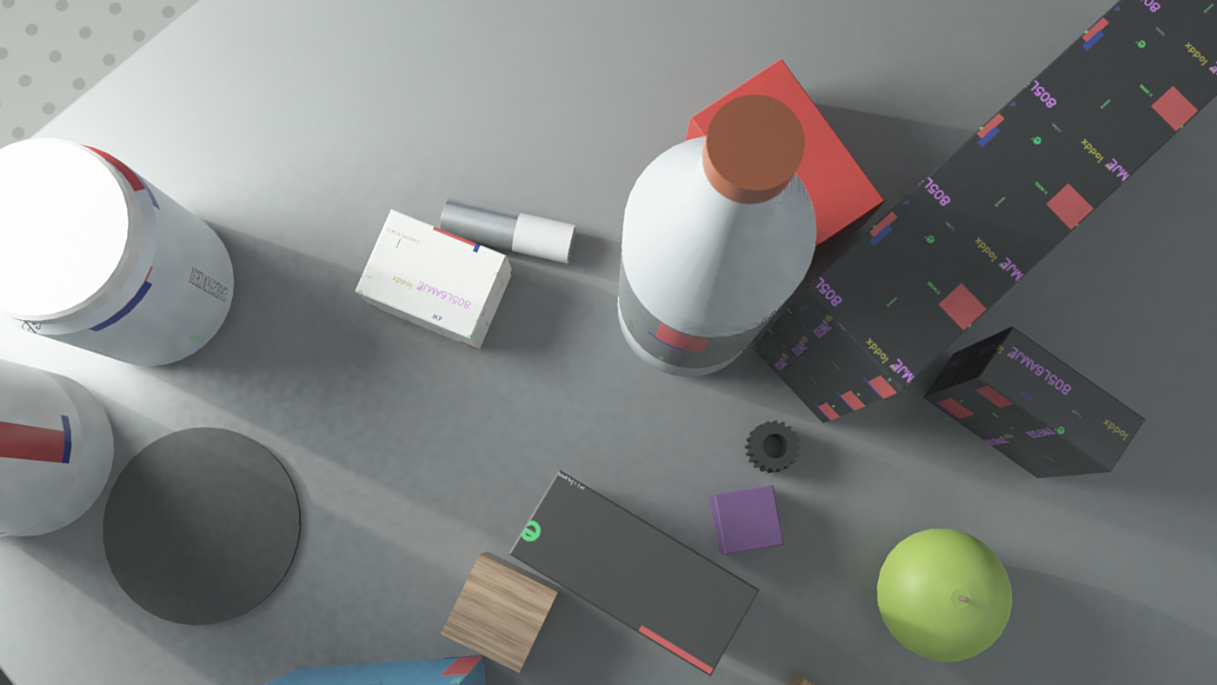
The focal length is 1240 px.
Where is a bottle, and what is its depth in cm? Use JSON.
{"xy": [715, 239], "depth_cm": 43.8}
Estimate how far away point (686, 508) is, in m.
0.659
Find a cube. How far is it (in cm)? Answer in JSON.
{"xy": [501, 610], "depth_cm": 60.9}
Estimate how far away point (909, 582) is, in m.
0.603
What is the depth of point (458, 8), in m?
0.696
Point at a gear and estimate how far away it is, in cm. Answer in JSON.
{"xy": [784, 440], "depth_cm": 64.7}
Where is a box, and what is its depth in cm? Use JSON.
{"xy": [435, 279], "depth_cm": 63.0}
